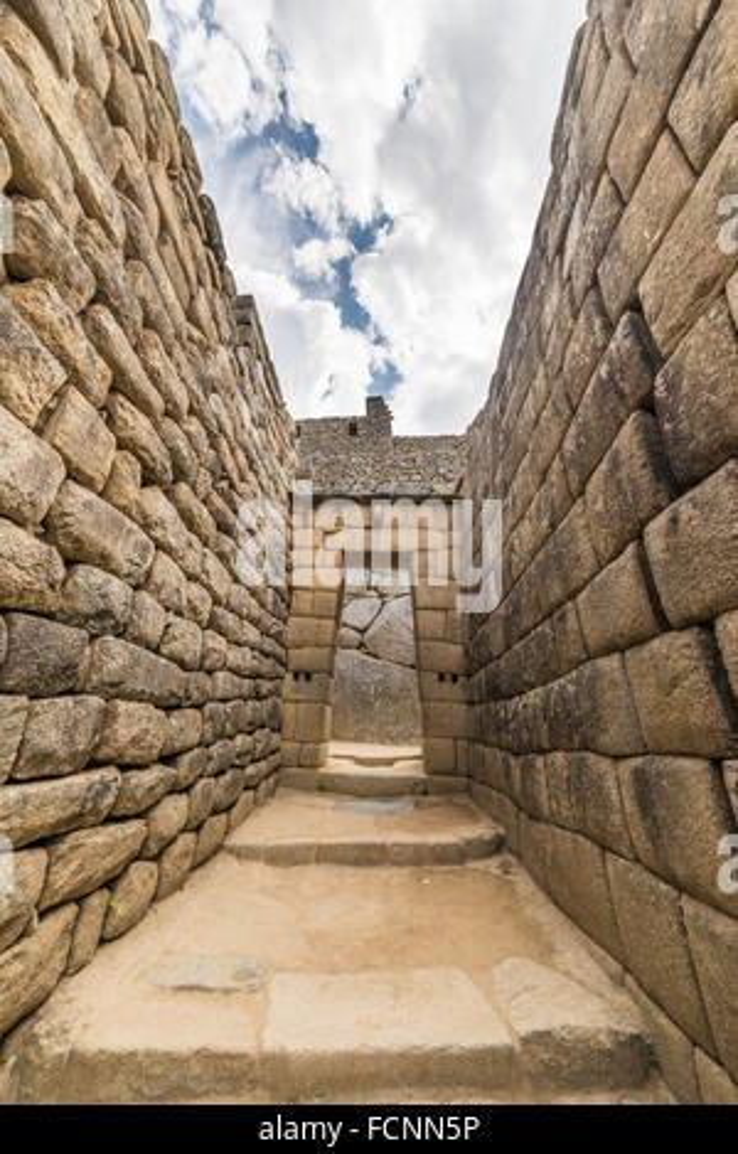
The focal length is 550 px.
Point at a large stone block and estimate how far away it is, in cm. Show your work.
Location: (658, 946)
Edge pixels: (616, 857), (712, 1051)
Apparent size = √((712 - 616)² + (1051 - 857)²) = 216 px
True size ≈ 57.6 cm
Distance = focal length × true size / apparent size = 550 × 57.6 / 216 = 146.7 cm
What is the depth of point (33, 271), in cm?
139.2
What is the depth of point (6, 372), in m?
1.330
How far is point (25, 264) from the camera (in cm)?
137.8
